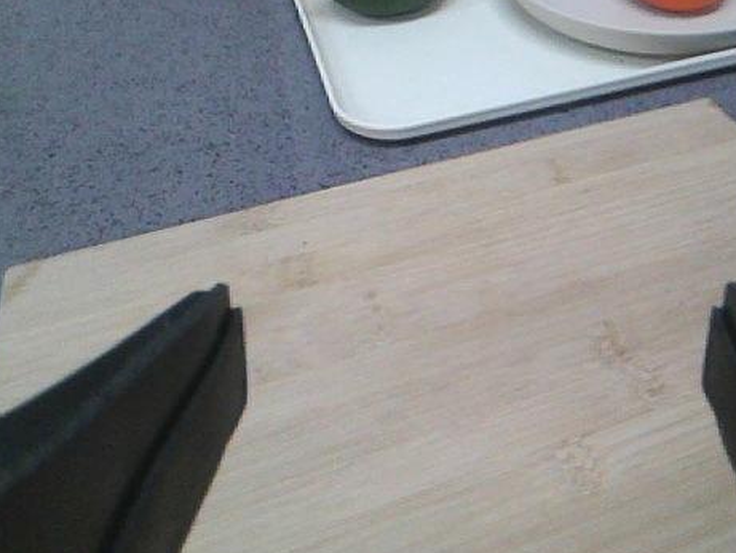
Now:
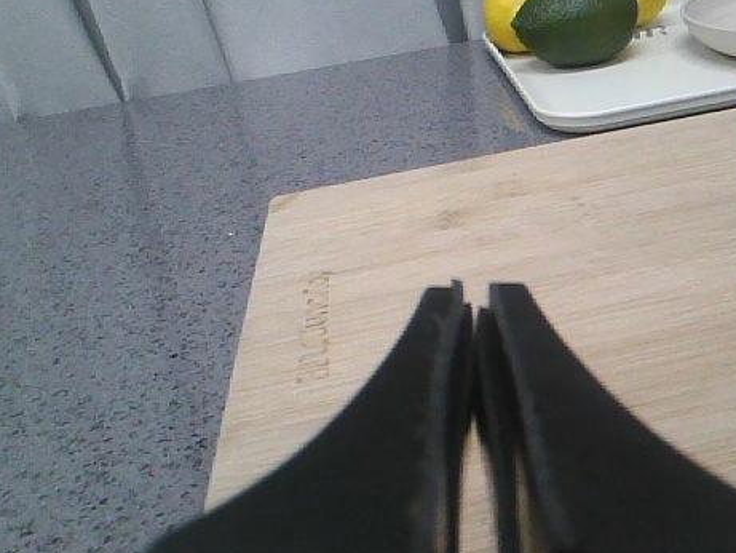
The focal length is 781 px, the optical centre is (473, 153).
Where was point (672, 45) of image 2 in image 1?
out of view
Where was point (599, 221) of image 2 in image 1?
[394, 341]
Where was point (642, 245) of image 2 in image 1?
[437, 388]
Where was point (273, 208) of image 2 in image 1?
[8, 292]
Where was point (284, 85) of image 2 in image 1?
[27, 1]
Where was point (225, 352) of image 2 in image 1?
out of view
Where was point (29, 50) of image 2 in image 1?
out of view
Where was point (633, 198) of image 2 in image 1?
[432, 300]
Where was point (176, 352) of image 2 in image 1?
out of view
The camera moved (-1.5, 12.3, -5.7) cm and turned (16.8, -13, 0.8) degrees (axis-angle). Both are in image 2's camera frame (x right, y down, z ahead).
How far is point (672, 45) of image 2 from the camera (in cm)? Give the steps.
In image 1: out of view, so can't triangulate
Depth ≈ 58.1 cm
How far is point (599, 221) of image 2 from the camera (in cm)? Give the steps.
In image 1: (394, 341)
Lens distortion: small
With the camera's turn undone = (394, 341) rotated by (-16.8, 13, -0.8) degrees = (579, 612)
Shift in y = 612 - 221 = 391 px
Pixels from centre = 612 - 153 = 459 px
Depth = (focal length * move down - pixels from centre * move ahead) / shift = (781 * 12.3 - 459 * (-5.7)) / 391 = (9606.3 - (-2616.3)) / 391 = 12222.6 / 391 = 31.3 cm
